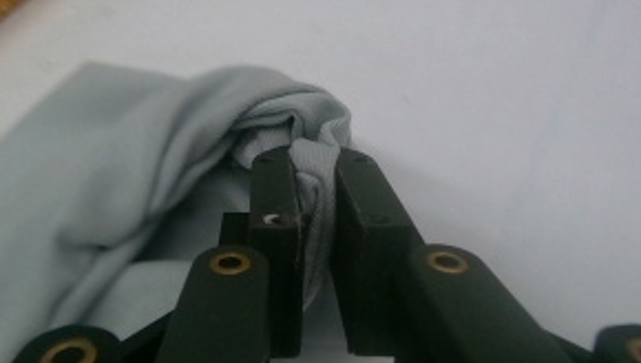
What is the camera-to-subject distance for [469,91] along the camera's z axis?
0.16 m

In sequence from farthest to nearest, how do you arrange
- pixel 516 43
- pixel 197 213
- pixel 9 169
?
pixel 9 169
pixel 516 43
pixel 197 213

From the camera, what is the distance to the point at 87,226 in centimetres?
12.8

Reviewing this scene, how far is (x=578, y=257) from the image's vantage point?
120mm

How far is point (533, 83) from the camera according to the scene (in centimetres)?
15.6

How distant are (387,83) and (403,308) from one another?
118mm

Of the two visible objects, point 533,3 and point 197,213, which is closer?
point 197,213

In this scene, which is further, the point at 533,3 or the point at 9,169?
the point at 9,169

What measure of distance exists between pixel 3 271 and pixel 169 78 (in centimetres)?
11.2

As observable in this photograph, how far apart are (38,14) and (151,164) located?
312mm

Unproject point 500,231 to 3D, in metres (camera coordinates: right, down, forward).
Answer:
(0.045, 0.013, 0.129)

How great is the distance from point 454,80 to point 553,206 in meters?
0.06

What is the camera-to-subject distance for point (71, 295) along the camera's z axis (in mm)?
139

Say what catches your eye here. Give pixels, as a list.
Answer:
- folded grey cloth (71, 195)

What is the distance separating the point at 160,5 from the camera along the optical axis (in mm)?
280

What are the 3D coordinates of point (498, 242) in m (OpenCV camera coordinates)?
(0.044, 0.015, 0.127)

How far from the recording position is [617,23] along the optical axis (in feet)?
0.53

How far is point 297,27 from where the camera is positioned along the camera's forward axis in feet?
0.71
